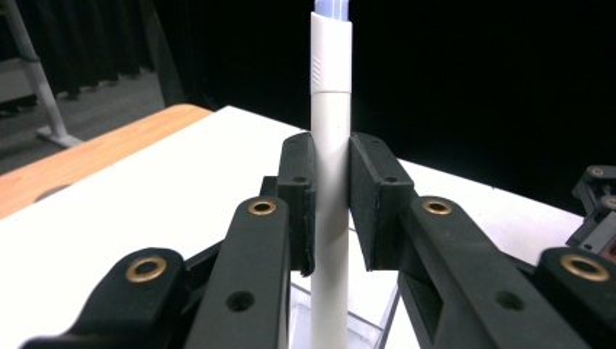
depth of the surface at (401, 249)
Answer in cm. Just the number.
8.2
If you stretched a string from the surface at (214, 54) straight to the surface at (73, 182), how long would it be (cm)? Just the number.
83.2
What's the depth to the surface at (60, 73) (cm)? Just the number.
185.2
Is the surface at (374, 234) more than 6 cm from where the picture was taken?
Yes.
